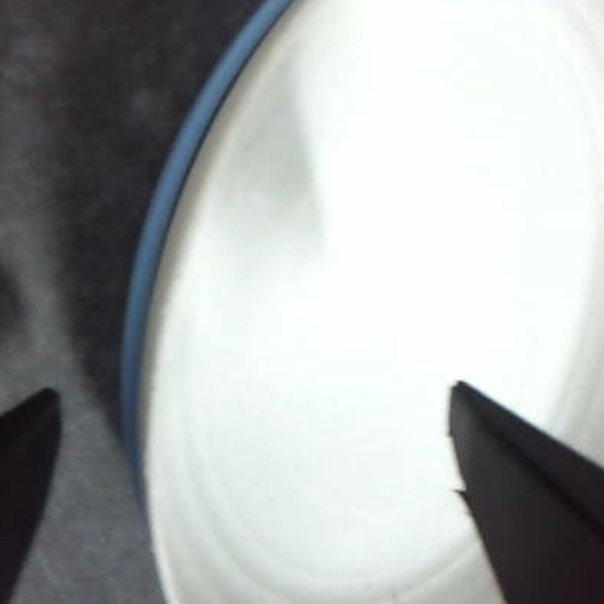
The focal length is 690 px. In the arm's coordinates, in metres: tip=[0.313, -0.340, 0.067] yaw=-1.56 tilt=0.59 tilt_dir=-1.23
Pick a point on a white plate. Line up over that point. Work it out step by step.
White plate: at (444, 253)
Where the gripper would land: (194, 360)
Gap right in the image ≈ 0.077 m
Gap up in the image ≈ 0.013 m
Image right, in the arm's axes = (cos(yaw), sin(yaw)) = (cos(-1.56), sin(-1.56)) = (0.011, -1.000)
Image up, in the arm's axes = (-sin(yaw), cos(yaw)) = (1.000, 0.011)
Move = gap right × image right + gap up × image up = 0.077 × (0.011, -1.000) + 0.013 × (1.000, 0.011) = (0.014, -0.077) m
Goal = tip + move = (0.313, -0.340) + (0.014, -0.077) = (0.327, -0.417) m
Distance to move = √(0.014² + (-0.077)²) = 0.078 m
Lined up already (within 0.02 m)? 0.078 ≥ 0.02, so no
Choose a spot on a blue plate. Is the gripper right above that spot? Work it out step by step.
Blue plate: at (157, 253)
Where the gripper would land: (194, 360)
Gap right in the image ≈ -0.009 m
Gap up in the image ≈ 0.024 m
Image right, in the arm's axes = (cos(yaw), sin(yaw)) = (cos(-1.56), sin(-1.56)) = (0.011, -1.000)
Image up, in the arm's axes = (-sin(yaw), cos(yaw)) = (1.000, 0.011)
Move = gap right × image right + gap up × image up = -0.009 × (0.011, -1.000) + 0.024 × (1.000, 0.011) = (0.024, 0.009) m
Goal = tip + move = (0.313, -0.340) + (0.024, 0.009) = (0.337, -0.331) m
Distance to move = √(0.024² + 0.009²) = 0.026 m
Lined up (within 0.02 m)? 0.026 ≥ 0.02, so no
